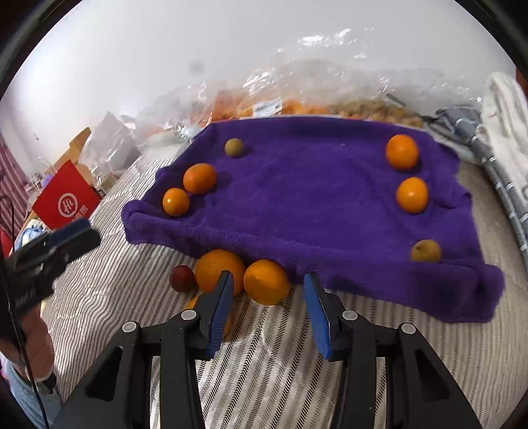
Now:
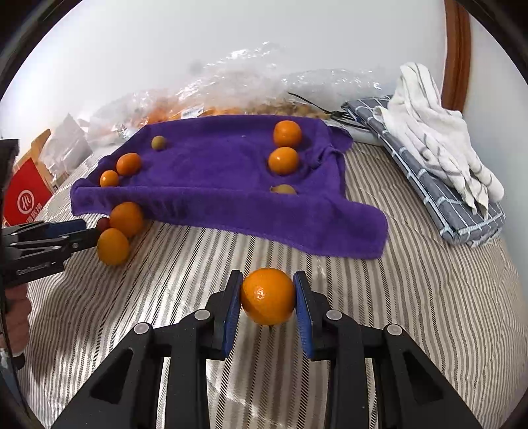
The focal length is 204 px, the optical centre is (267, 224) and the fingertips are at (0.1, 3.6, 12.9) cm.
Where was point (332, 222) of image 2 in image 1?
[475, 295]
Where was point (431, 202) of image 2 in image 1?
[527, 250]
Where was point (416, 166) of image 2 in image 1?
[520, 208]
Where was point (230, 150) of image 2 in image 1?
[333, 164]
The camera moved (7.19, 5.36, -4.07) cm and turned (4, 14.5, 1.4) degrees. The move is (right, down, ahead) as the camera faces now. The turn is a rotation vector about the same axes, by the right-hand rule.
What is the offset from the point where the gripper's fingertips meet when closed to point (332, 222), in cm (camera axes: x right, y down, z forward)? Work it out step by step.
Same point in image 1: (475, 295)
Lens distortion: too large to triangulate
Depth ≈ 15.0 cm
Right of the camera ≈ 5.0 cm
Down from the camera ≈ -0.2 cm
Offset = (right, down, depth) − fingertips = (5.0, -0.2, 15.0) − (0.1, 3.6, 12.9) = (4.9, -3.8, 2.1) cm
If I closed now, would that point be between the fingertips? no
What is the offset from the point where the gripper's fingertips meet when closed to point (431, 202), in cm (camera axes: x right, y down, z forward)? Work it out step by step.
Same point in image 1: (527, 250)
Lens distortion: too large to triangulate
Depth ≈ 17.6 cm
Right of the camera ≈ 18.6 cm
Down from the camera ≈ -2.6 cm
Offset = (right, down, depth) − fingertips = (18.6, -2.6, 17.6) − (0.1, 3.6, 12.9) = (18.5, -6.2, 4.7) cm
If I closed now, would that point be between the fingertips? no
